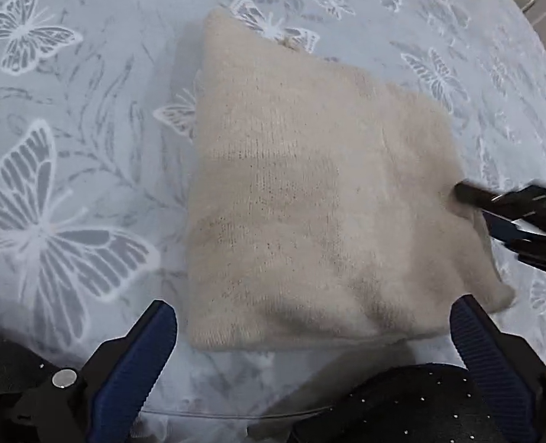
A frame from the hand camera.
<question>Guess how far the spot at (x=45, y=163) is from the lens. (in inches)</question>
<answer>The depth is 9.0 inches.</answer>
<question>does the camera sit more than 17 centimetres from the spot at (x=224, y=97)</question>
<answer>Yes</answer>
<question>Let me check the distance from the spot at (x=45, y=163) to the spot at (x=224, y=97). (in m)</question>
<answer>They're about 0.142 metres apart.</answer>
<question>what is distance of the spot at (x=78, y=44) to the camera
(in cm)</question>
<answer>Maybe 26.6 centimetres.</answer>
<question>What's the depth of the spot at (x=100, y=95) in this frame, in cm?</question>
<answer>It's roughly 26.2 centimetres from the lens.</answer>
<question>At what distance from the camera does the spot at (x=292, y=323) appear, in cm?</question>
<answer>Roughly 21.0 centimetres.</answer>
